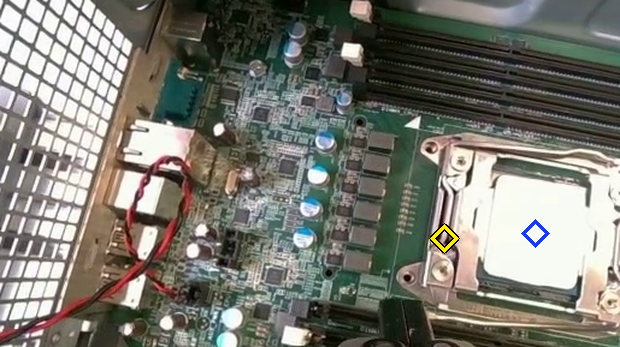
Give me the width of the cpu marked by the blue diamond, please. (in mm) 44
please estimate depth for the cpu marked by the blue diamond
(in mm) 192
